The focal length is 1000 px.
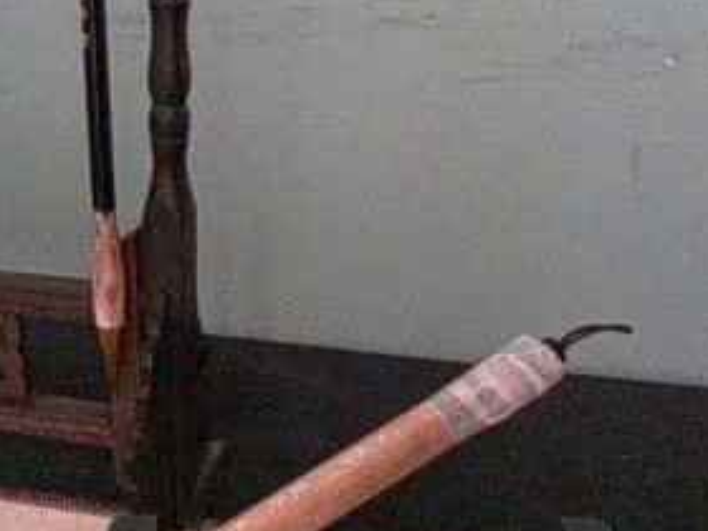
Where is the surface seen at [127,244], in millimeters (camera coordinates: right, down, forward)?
(-70, -7, 305)

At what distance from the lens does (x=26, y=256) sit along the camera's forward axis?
531 mm

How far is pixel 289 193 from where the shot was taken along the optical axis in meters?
0.491

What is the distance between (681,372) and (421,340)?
128 millimetres

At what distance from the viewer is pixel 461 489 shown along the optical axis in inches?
15.97

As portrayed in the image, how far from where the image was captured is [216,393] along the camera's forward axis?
18.42 inches

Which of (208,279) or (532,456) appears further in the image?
(208,279)

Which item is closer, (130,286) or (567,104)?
(130,286)

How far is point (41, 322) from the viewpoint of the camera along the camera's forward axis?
0.367 metres

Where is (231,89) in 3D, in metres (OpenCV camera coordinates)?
(-0.059, -0.084, 0.473)

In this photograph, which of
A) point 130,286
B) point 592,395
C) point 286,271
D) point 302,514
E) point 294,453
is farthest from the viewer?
point 286,271

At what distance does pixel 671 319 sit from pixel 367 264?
14.8cm

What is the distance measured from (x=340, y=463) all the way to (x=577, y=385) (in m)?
0.257

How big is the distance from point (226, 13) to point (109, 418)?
0.694 feet

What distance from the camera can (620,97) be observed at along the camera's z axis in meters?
0.445

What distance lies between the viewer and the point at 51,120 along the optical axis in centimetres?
49.6

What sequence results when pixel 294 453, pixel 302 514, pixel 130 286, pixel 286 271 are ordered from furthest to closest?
1. pixel 286 271
2. pixel 294 453
3. pixel 130 286
4. pixel 302 514

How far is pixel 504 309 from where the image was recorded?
0.496 m

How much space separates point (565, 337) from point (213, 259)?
0.591ft

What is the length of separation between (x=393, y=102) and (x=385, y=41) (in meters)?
0.029

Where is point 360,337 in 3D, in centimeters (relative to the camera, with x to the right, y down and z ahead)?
(0.3, 3.7, 51.7)

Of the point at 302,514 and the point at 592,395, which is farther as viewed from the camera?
the point at 592,395

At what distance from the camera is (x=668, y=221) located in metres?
0.463
